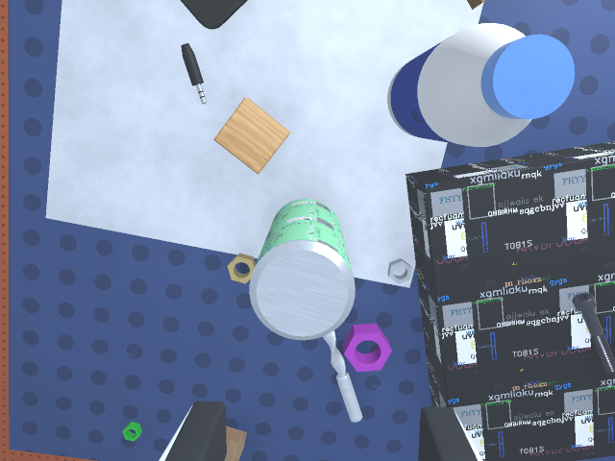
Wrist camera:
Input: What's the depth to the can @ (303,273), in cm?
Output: 23.4
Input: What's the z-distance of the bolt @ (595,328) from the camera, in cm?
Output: 30.6
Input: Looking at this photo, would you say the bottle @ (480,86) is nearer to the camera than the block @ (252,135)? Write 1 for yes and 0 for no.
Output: 1
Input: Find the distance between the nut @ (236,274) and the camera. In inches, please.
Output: 14.5
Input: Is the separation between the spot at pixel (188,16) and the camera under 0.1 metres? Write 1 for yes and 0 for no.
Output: 0
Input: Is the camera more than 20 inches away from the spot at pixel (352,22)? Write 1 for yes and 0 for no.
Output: 0
